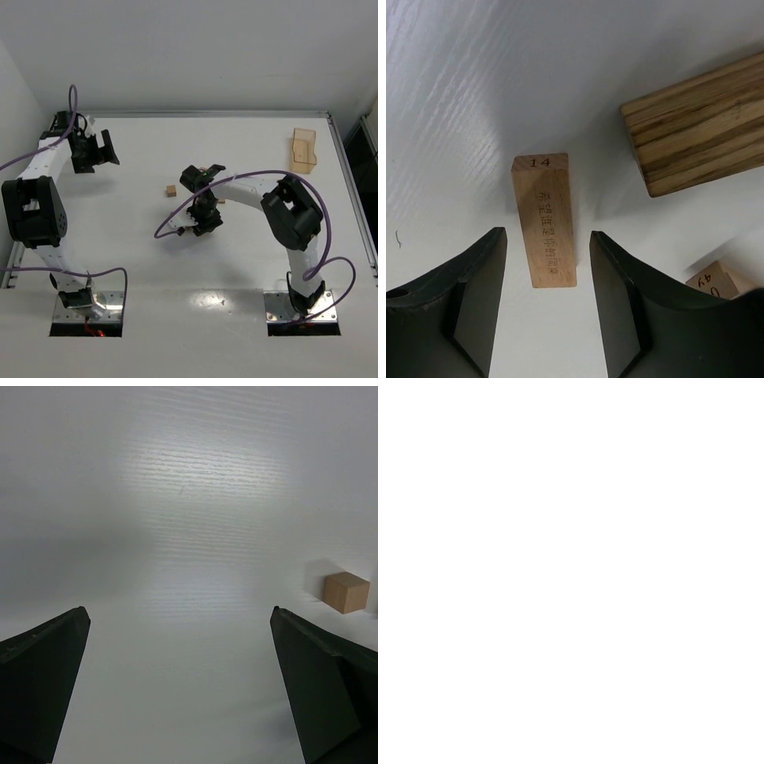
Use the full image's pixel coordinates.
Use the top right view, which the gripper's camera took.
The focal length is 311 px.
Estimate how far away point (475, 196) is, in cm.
15.5
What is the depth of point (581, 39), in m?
0.113
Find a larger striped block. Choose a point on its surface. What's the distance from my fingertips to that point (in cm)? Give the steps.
Where the fingertips would meet: pixel (544, 238), depth ≈ 14.9 cm
Larger striped block: pixel (714, 122), depth ≈ 9.9 cm
Ahead = object depth - fingertip depth = 9.9 - 14.9 = -5.0 cm
Right of the fingertips ≈ 5.6 cm
Down from the fingertips ≈ -4.4 cm
Distance = √(ahead² + right² + down²) = √((-5.0)² + 5.6² + (-4.4)²) = 8.7 cm
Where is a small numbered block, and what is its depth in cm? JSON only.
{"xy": [718, 280], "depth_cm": 15.8}
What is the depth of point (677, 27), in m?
0.110
